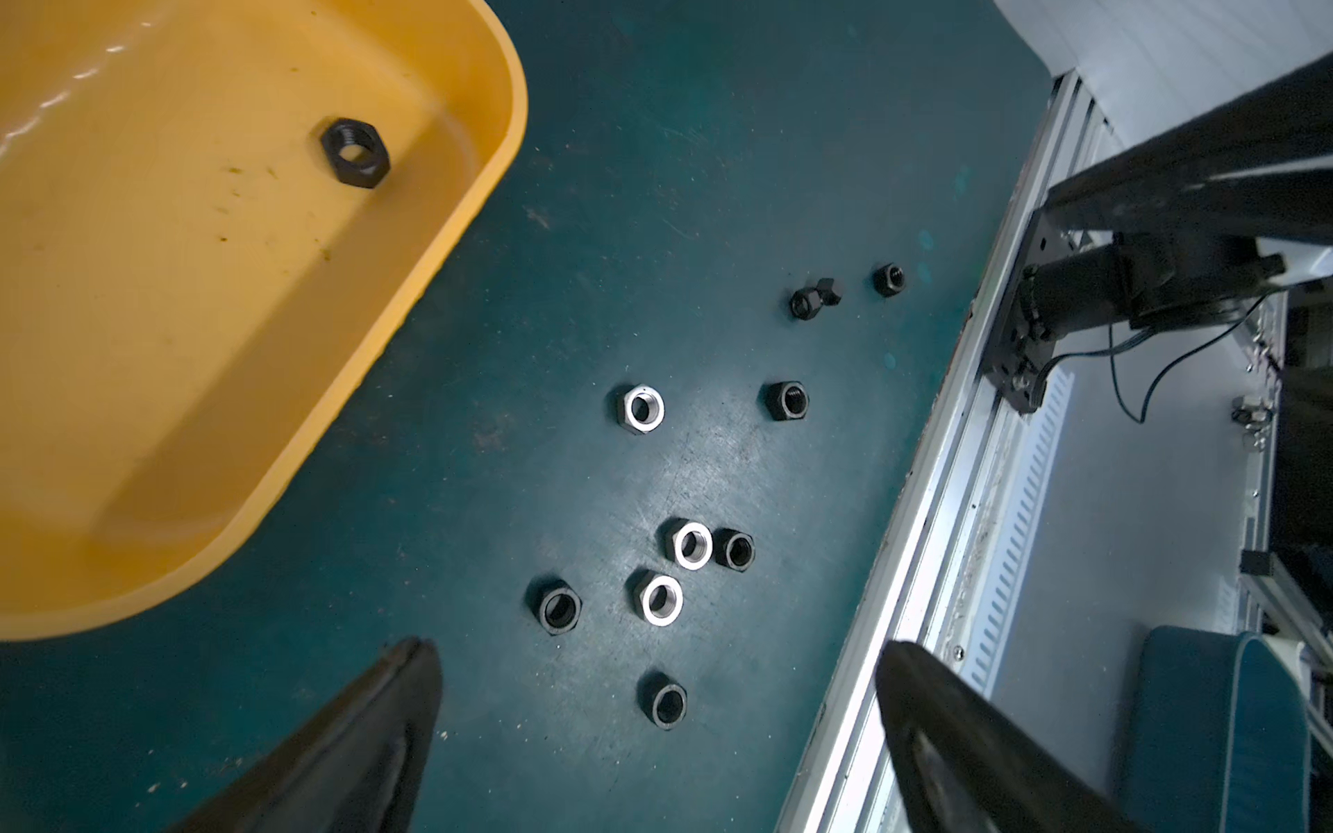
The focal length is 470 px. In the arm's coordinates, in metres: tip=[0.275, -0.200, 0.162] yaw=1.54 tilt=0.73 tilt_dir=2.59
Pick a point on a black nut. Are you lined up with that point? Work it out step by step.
Black nut: at (664, 704)
Where the gripper would land if lowered straight down: (533, 554)
Gap right in the image ≈ 0.071 m
Gap up in the image ≈ -0.077 m
Image right, in the arm's axes = (cos(yaw), sin(yaw)) = (cos(1.54), sin(1.54)) = (0.031, 1.000)
Image up, in the arm's axes = (-sin(yaw), cos(yaw)) = (-1.000, 0.031)
Move = gap right · image right + gap up · image up = 0.071 · (0.031, 1.000) + (-0.077) · (-1.000, 0.031) = (0.079, 0.069) m
New position = tip + move = (0.275, -0.200) + (0.079, 0.069) = (0.354, -0.131) m
Length of the move = √(0.079² + 0.069²) = 0.105 m
Lined up (within 0.02 m)? 0.105 ≥ 0.02, so no
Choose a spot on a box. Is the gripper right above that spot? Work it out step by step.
Box: at (180, 287)
Where the gripper would land if lowered straight down: (533, 554)
Gap right in the image ≈ -0.143 m
Gap up in the image ≈ 0.107 m
Image right, in the arm's axes = (cos(yaw), sin(yaw)) = (cos(1.54), sin(1.54)) = (0.031, 1.000)
Image up, in the arm's axes = (-sin(yaw), cos(yaw)) = (-1.000, 0.031)
Move = gap right · image right + gap up · image up = -0.143 · (0.031, 1.000) + 0.107 · (-1.000, 0.031) = (-0.111, -0.140) m
New position = tip + move = (0.275, -0.200) + (-0.111, -0.140) = (0.164, -0.340) m
Length of the move = √((-0.111)² + (-0.140)²) = 0.179 m
Lined up (within 0.02 m)? 0.179 ≥ 0.02, so no
